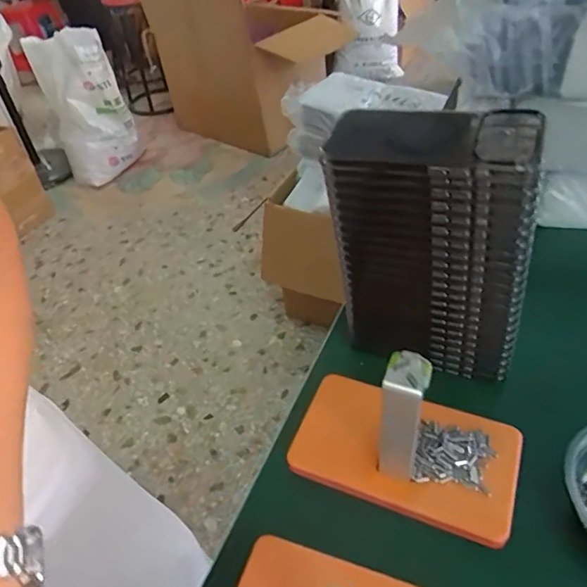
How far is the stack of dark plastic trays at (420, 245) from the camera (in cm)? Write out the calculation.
Edges: (443, 111), (443, 372)
Actual span: about 22.1 cm
Span in pixels = 372 - 111 = 261 px
Focal length: about 500 px
Depth = focal length * actual span / span in pixels = 500 * 22.1 / 261 = 42.3 cm
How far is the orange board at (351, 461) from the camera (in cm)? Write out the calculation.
Edges: (303, 417), (515, 495)
Actual span: about 18.7 cm
Span in pixels = sqrt((515 - 303)^2 + (495 - 417)^2) = 226 px
Depth = focal length * actual span / span in pixels = 500 * 18.7 / 226 = 41.4 cm
